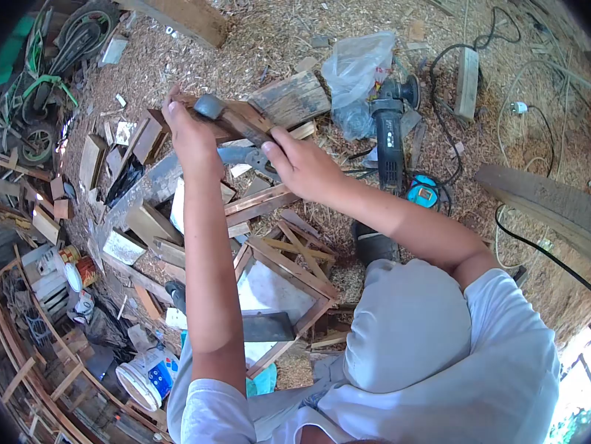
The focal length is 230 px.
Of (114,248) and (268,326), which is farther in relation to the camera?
(114,248)

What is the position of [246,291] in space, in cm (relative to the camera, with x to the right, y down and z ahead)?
(-10.4, 14.7, 45.7)

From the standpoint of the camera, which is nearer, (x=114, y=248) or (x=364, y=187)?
(x=364, y=187)

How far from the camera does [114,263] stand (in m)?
0.895

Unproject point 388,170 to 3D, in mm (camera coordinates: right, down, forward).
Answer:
(209, -117, 473)

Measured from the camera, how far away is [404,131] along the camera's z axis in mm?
484

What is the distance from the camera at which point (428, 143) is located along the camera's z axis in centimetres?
47.4

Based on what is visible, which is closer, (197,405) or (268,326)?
(197,405)

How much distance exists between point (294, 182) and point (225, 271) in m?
0.155

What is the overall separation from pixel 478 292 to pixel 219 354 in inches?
13.11

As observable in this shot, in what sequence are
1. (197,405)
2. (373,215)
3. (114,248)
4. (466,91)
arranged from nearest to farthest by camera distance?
(197,405) → (373,215) → (466,91) → (114,248)

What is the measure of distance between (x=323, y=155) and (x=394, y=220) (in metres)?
0.140

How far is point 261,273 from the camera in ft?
1.418

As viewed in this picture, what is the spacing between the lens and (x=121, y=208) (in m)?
0.684

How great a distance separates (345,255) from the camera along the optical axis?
637 mm

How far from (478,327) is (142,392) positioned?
1290mm

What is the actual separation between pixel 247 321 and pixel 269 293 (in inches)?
3.32

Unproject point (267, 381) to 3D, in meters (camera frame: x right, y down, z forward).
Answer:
(-0.118, 0.645, 0.754)

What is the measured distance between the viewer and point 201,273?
0.268 m

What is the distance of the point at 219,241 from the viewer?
11.12 inches

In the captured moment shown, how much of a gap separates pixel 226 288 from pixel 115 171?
0.776 meters

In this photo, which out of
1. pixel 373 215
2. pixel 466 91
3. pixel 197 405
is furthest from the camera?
pixel 466 91

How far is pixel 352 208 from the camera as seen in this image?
31.3 centimetres
